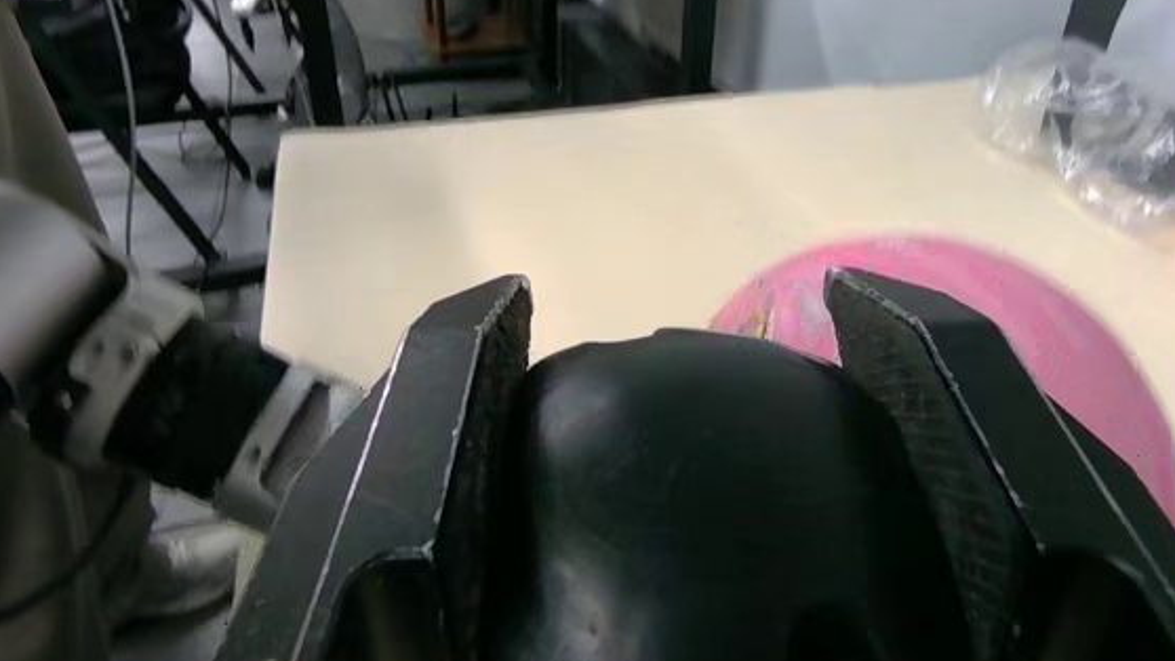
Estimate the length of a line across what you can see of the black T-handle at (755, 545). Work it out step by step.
True span ≈ 3.8 cm
Endpoints: (493, 545), (942, 545)
Span in the image = 942 - 493 = 449 px
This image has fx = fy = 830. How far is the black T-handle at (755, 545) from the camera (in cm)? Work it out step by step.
Distance from the camera = focal length × true span / span in the image = 830 × 3.8 / 449 = 7.0 cm
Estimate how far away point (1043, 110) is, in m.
0.726
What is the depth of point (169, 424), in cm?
28.6
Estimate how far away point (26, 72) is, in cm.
71.0
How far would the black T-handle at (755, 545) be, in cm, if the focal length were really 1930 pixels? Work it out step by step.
Distance from the camera = focal length × true span / span in the image = 1930 × 3.8 / 449 = 16.3 cm
